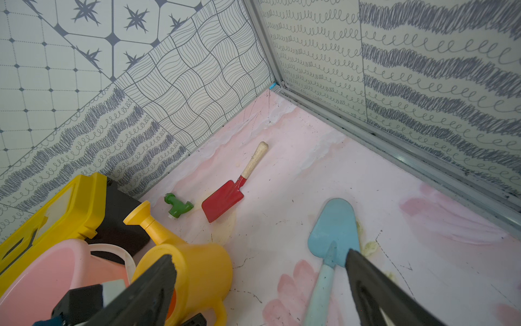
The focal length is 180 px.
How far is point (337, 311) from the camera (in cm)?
24.0
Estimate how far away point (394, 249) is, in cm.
24.9
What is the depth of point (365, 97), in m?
0.381
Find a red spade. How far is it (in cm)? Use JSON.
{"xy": [228, 195], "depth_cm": 42.6}
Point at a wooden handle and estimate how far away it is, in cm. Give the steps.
Position in the image: (261, 151)
Opposite edges: (244, 178), (265, 143)
Apparent size = sqrt((265 - 244)^2 + (178 - 143)^2) = 41 px
Physical size ≈ 9.0 cm
Distance = focal length * physical size / apparent size = 180 * 9.0 / 41 = 39.5 cm
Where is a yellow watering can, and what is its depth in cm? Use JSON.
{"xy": [201, 262], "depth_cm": 26.4}
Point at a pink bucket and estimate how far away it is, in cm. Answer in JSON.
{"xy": [66, 268], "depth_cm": 30.6}
